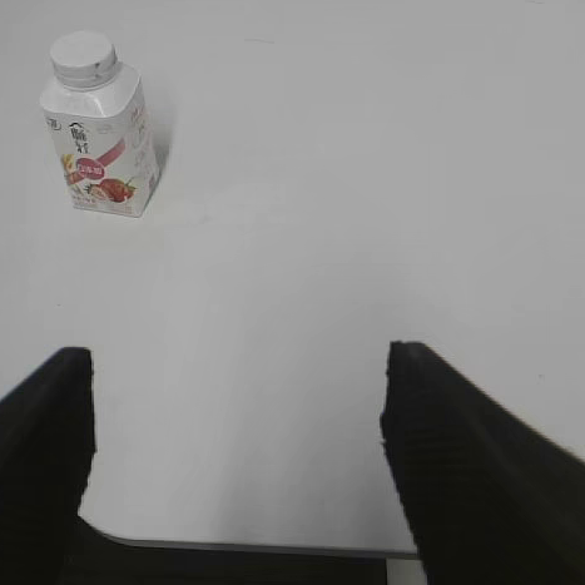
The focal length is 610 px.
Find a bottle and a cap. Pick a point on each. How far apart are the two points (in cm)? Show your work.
Bottle: pixel (100, 142), depth ≈ 39.6 cm
Cap: pixel (82, 56), depth ≈ 36.7 cm
Difference across the image ≈ 4.5 cm
Depth difference = 39.6 − 36.7 = 2.9 cm
Total distance = √(difference across the image² + depth difference²) = √(4.5² + 2.9²) = 5.4 cm
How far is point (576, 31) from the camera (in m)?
0.580
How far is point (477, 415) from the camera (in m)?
0.090
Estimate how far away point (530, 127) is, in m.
0.506
